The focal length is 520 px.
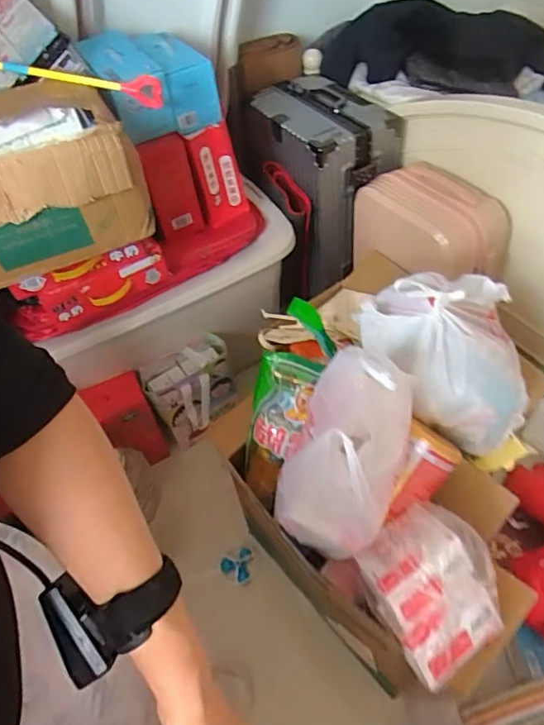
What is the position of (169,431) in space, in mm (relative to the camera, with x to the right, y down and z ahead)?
(-249, 151, 1312)

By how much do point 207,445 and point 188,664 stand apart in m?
1.015

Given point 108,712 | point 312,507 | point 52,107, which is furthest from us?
point 52,107

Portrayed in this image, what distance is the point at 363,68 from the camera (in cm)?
133.0

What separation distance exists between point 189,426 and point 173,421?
0.044 m

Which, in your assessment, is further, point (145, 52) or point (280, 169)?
point (280, 169)

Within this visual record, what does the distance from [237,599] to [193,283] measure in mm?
709

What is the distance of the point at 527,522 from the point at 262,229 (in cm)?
89.3

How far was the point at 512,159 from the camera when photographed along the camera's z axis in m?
1.080

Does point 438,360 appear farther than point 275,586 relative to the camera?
No

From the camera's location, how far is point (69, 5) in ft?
3.253

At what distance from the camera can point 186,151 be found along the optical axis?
3.510 feet

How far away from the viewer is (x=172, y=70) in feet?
3.317

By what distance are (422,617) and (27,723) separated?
1.666 ft

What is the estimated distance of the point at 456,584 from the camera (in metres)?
0.764

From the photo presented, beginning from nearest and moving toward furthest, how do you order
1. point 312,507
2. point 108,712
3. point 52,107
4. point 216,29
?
point 108,712, point 312,507, point 52,107, point 216,29

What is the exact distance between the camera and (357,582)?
2.731ft

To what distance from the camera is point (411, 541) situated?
787mm

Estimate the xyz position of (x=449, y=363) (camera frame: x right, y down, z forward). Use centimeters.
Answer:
(30.1, -0.8, 89.2)

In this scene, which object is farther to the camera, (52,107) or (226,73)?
(226,73)

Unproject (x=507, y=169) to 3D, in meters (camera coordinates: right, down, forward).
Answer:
(0.532, -0.441, 1.107)

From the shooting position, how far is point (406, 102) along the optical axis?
4.014 feet

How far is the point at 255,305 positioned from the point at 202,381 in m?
0.232
